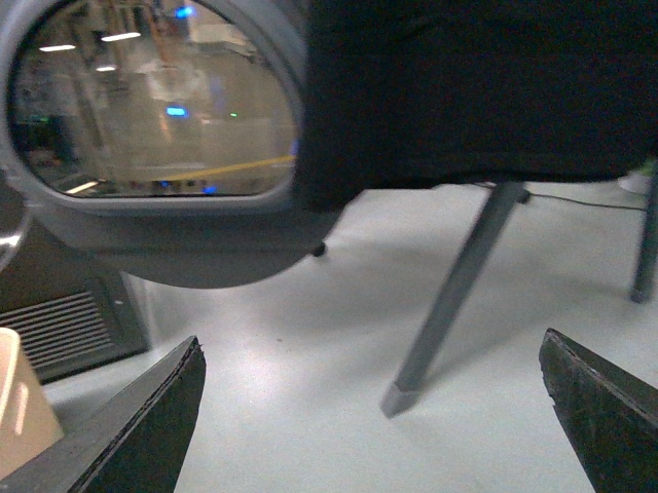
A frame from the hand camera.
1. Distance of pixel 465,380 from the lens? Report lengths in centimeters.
74.7 centimeters.
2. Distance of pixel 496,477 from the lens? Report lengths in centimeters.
59.5 centimeters.
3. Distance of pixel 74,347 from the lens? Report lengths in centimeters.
76.9 centimeters.
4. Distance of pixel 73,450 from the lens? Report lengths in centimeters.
6.5 centimeters.
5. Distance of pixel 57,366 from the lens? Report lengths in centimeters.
77.3 centimeters.
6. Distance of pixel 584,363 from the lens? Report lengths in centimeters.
8.4 centimeters.
